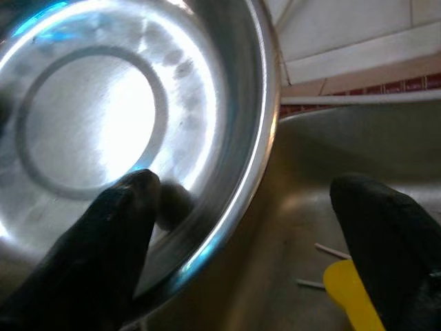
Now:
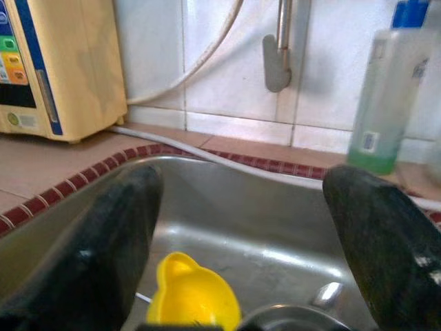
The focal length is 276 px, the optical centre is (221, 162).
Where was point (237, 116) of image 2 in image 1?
[352, 43]
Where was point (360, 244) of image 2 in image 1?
on the gripper
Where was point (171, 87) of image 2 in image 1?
hidden
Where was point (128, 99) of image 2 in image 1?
hidden
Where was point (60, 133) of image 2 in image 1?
hidden
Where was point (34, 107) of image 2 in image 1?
hidden
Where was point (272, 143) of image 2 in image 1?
[412, 57]
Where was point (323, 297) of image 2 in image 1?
out of view
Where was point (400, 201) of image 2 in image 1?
on the gripper
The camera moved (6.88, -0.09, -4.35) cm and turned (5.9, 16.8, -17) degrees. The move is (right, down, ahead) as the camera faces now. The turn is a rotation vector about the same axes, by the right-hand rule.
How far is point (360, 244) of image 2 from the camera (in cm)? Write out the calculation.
In image 1: it moves with the camera, so can't triangulate
Estimated depth: about 7.8 cm
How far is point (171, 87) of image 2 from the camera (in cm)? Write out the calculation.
In image 1: hidden, so can't triangulate
Estimated depth: about 47.2 cm
